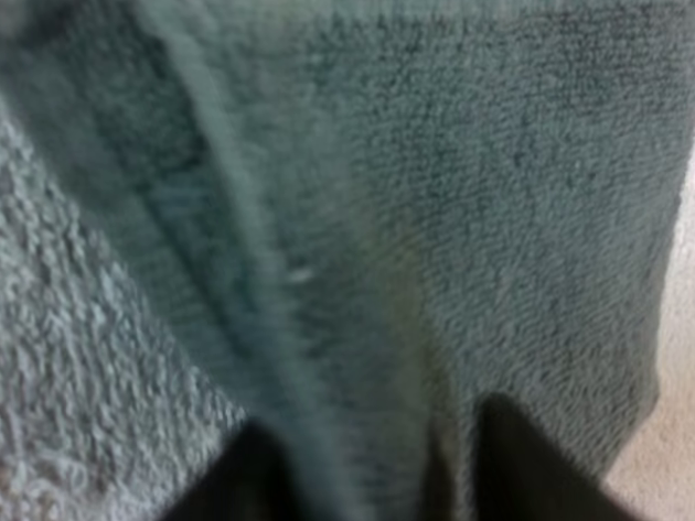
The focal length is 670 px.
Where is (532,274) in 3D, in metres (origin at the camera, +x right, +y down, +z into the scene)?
(0.037, 0.003, 0.134)

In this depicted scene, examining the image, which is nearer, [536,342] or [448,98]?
[448,98]

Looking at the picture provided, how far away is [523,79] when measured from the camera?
0.12 m

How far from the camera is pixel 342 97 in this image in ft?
0.34

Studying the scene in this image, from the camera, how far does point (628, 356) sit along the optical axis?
0.16 meters

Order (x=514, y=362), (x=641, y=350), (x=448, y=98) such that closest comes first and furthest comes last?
(x=448, y=98)
(x=514, y=362)
(x=641, y=350)

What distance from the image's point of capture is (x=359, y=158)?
0.11m

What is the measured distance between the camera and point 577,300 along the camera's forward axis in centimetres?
14.5

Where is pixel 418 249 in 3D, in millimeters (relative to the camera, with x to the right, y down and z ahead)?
(12, -2, 117)

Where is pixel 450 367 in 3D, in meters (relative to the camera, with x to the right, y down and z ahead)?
(0.019, 0.020, 0.125)

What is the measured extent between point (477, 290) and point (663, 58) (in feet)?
0.23

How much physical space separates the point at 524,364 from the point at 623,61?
66mm

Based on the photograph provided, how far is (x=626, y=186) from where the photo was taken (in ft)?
0.49

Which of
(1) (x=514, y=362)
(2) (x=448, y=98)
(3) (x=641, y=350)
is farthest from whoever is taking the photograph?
(3) (x=641, y=350)

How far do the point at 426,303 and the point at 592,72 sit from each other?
0.196ft

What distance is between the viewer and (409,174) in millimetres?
113

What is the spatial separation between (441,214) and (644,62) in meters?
0.06

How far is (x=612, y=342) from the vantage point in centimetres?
15.8

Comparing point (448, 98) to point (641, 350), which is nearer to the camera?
point (448, 98)

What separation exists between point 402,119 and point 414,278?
2.7 cm

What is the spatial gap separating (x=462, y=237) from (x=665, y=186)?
0.213 ft

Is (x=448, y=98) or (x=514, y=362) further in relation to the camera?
(x=514, y=362)

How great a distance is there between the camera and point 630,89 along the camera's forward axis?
0.468 ft
